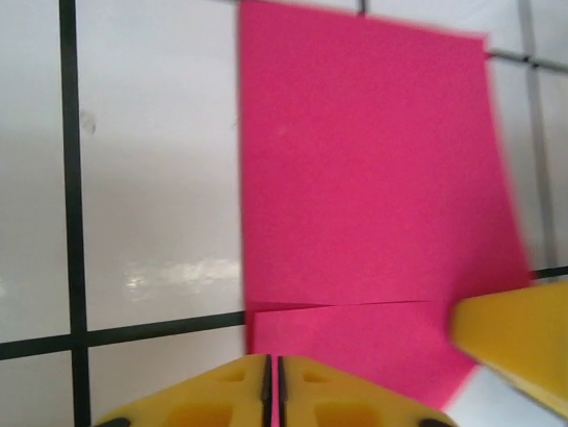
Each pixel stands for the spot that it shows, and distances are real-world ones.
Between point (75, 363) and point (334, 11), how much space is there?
138 millimetres

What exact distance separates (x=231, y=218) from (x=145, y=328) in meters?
0.04

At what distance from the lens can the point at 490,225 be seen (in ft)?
0.57

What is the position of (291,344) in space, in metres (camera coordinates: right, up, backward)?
(0.002, -0.040, -0.127)

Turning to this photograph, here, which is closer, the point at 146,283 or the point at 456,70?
the point at 146,283

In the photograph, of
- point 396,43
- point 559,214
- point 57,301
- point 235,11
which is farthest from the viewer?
point 559,214

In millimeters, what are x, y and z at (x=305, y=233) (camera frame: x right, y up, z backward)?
(7, -7, -133)

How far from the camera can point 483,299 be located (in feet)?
0.45

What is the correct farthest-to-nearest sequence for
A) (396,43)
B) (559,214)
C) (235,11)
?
(559,214)
(396,43)
(235,11)

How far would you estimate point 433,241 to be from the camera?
0.520ft

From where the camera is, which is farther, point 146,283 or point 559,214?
point 559,214

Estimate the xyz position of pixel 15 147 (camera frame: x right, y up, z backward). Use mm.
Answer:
(-66, 16, -98)

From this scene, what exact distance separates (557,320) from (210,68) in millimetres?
120

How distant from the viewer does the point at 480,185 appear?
0.571 feet

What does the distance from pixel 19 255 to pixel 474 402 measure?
167 mm

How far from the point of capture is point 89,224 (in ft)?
0.34

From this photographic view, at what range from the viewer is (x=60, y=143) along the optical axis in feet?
0.34

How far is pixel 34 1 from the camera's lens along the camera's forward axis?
0.10m

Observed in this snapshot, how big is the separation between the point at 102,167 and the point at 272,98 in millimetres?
57

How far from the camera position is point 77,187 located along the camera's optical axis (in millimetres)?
103

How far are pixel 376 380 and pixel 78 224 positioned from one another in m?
0.10

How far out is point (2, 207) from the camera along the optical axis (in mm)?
95

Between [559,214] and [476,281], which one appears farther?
[559,214]
